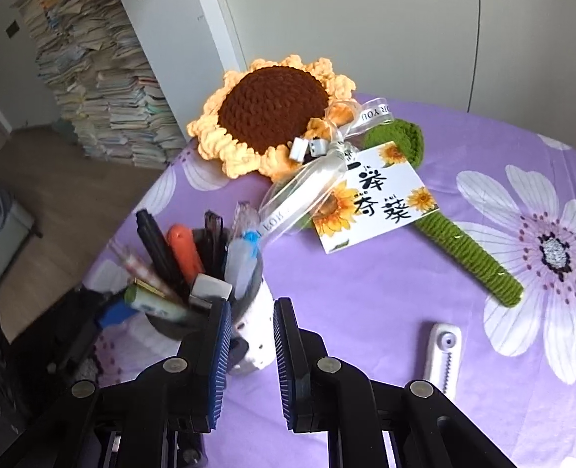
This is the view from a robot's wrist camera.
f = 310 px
Question: If you stretched a string from the printed card @ (375, 197) straight to the crocheted sunflower @ (271, 117), how long would it be? (in inches) Number only.
Answer: 5.3

Question: Which is closer: the printed card @ (375, 197), the crocheted sunflower @ (271, 117)?
Answer: printed card

Question: Q: distance between the spot at (454, 341) and the spot at (123, 181)? (in inches) Number only.
Answer: 54.1

Question: When you look at this picture and think about how far things are from the camera, which would you say is nearer, the spot at (151, 27) or the spot at (273, 251)?
Answer: spot at (273, 251)

Question: please estimate depth for the spot at (85, 200)
(in inches) Number only.
Answer: 47.1

Question: distance from camera to the spot at (454, 341)? (in inches) Number only.
Answer: 7.4

Question: Which is farther out, the spot at (180, 236) or the spot at (123, 181)?
Answer: spot at (123, 181)

